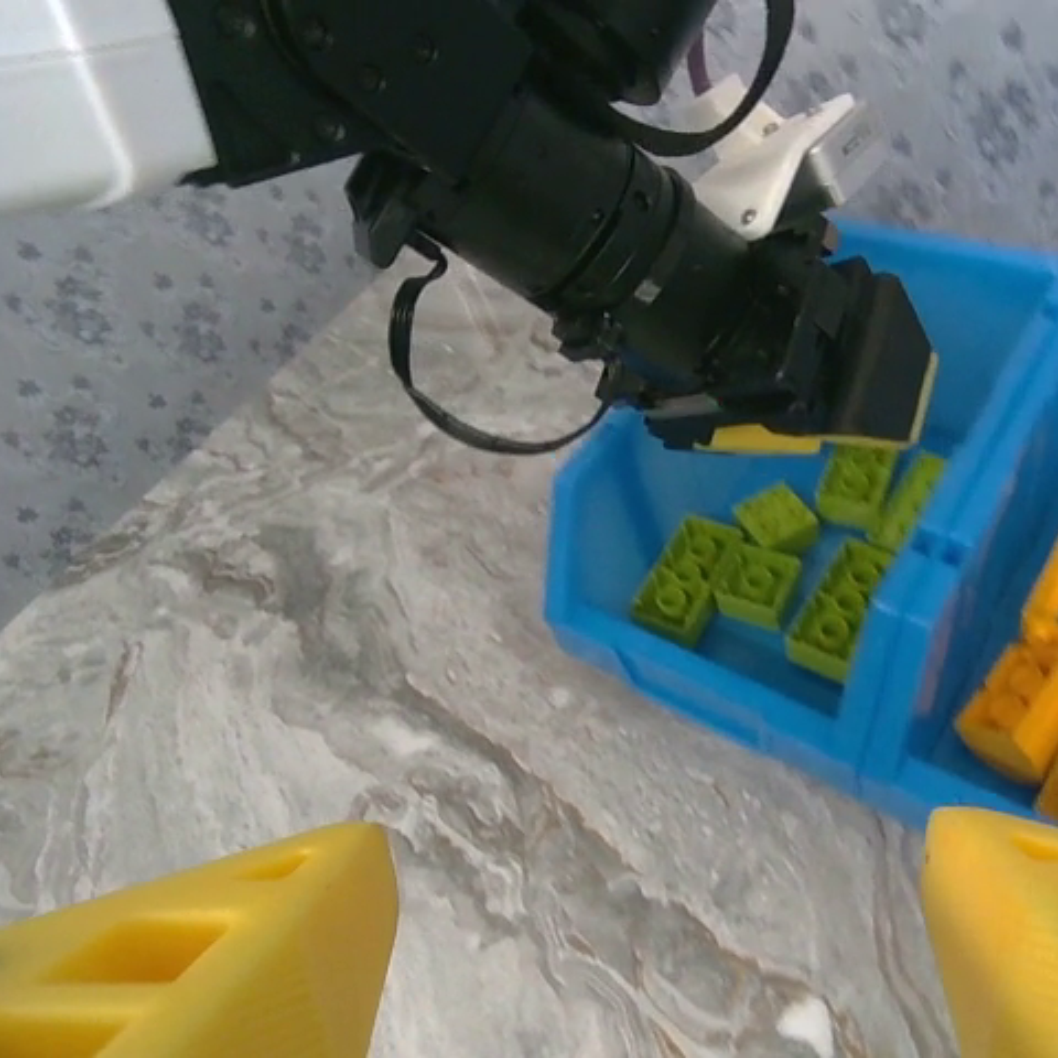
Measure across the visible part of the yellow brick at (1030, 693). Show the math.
Actual size ≈ 5.6 cm
Edges: (990, 766), (1057, 647)
Size in the image = √((1057 − 990)² + (766 − 647)²) = 137 px
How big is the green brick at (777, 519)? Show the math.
Actual size ≈ 3.7 cm
Edges: (754, 496), (806, 548)
Size in the image = √((806 − 754)² + (548 − 496)²) = 74 px
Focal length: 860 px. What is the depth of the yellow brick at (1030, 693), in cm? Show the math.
Distance = focal length × actual size ÷ size in the image = 860 × 5.6 ÷ 137 = 35.2 cm
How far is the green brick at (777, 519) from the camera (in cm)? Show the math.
Distance = focal length × actual size ÷ size in the image = 860 × 3.7 ÷ 74 = 43.0 cm
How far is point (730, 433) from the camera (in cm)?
33.9
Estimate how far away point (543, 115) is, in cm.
21.8
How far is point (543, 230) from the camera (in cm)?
23.0
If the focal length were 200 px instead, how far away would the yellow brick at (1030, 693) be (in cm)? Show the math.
Distance = focal length × actual size ÷ size in the image = 200 × 5.6 ÷ 137 = 8.2 cm
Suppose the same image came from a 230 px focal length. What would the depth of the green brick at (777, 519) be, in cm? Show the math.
Distance = focal length × actual size ÷ size in the image = 230 × 3.7 ÷ 74 = 11.5 cm
